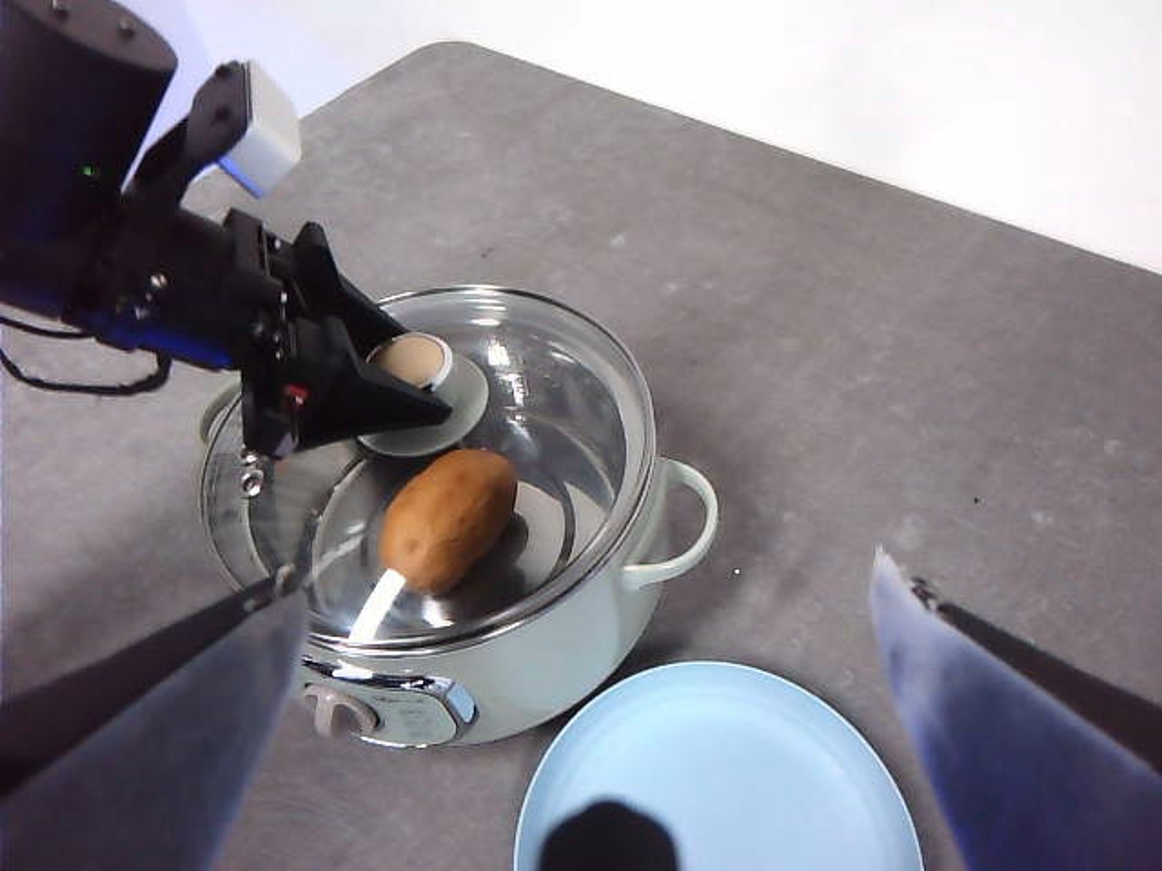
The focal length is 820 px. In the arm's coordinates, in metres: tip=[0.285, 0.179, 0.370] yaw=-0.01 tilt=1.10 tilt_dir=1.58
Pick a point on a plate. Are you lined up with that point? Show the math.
Plate: pixel (727, 782)
Going straight down, the gripper lands: below the image
Offset right in the image ≈ 0.064 m
Offset up in the image ≈ 0.088 m
Image right, in the arm's axes = (cos(yaw), sin(yaw)) = (cos(-0.01), sin(-0.01)) = (1.000, -0.010)
Image up, in the arm's axes = (-sin(yaw), cos(yaw)) = (0.010, 1.000)
Move = offset right × image right + offset up × image up = 0.064 × (1.000, -0.010) + 0.088 × (0.010, 1.000) = (0.065, 0.087) m
Goal = tip + move = (0.285, 0.179) + (0.065, 0.087) = (0.350, 0.266) m
Length of the move = √(0.065² + 0.087²) = 0.109 m
Lined up (within 0.02 m)? 0.109 ≥ 0.02, so no
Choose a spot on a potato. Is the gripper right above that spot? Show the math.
Potato: pixel (445, 518)
Going straight down, the gripper lands: below the image
Offset right in the image ≈ -0.089 m
Offset up in the image ≈ 0.197 m
Image right, in the arm's axes = (cos(yaw), sin(yaw)) = (cos(-0.01), sin(-0.01)) = (1.000, -0.010)
Image up, in the arm's axes = (-sin(yaw), cos(yaw)) = (0.010, 1.000)
Move = offset right × image right + offset up × image up = -0.089 × (1.000, -0.010) + 0.197 × (0.010, 1.000) = (-0.087, 0.198) m
Goal = tip + move = (0.285, 0.179) + (-0.087, 0.198) = (0.198, 0.377) m
Length of the move = √((-0.087)² + 0.198²) = 0.216 m
Lined up (within 0.02 m)? 0.216 ≥ 0.02, so no
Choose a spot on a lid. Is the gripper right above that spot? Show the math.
Lid: pixel (565, 418)
Going straight down, the gripper lands: below the image
Offset right in the image ≈ -0.026 m
Offset up in the image ≈ 0.279 m
Image right, in the arm's axes = (cos(yaw), sin(yaw)) = (cos(-0.01), sin(-0.01)) = (1.000, -0.010)
Image up, in the arm's axes = (-sin(yaw), cos(yaw)) = (0.010, 1.000)
Move = offset right × image right + offset up × image up = -0.026 × (1.000, -0.010) + 0.279 × (0.010, 1.000) = (-0.023, 0.279) m
Goal = tip + move = (0.285, 0.179) + (-0.023, 0.279) = (0.262, 0.458) m
Length of the move = √((-0.023)² + 0.279²) = 0.280 m
Lined up (within 0.02 m)? 0.280 ≥ 0.02, so no
